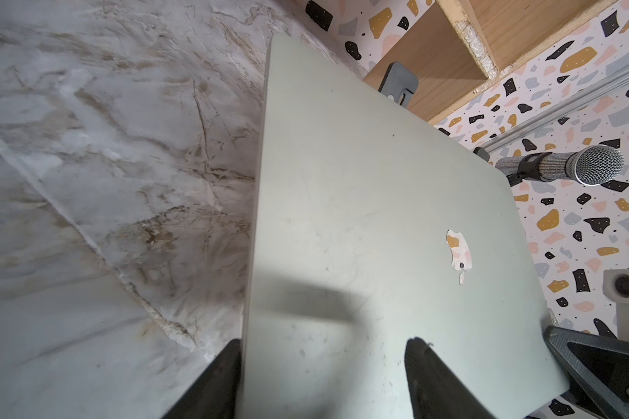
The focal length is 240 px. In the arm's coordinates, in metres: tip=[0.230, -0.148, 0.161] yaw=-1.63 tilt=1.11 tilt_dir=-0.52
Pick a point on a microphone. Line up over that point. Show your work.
Microphone: at (591, 166)
Spot straight below the gripper: (332, 351)
Error right in the image: about 0.356 m
Error up in the image: about 0.199 m
Image right, in the arm's axes = (cos(yaw), sin(yaw)) = (cos(-1.63), sin(-1.63)) = (-0.059, -0.998)
Image up, in the arm's axes = (-sin(yaw), cos(yaw)) = (0.998, -0.059)
Move = error right * image right + error up * image up = 0.356 * (-0.059, -0.998) + 0.199 * (0.998, -0.059) = (0.178, -0.367) m
Target = tip + move = (0.230, -0.148) + (0.178, -0.367) = (0.408, -0.515) m
Distance to move = sqrt(0.178^2 + (-0.367)^2) = 0.408 m
Lined up to begin with (within 0.02 m)? 0.408 >= 0.02, so no
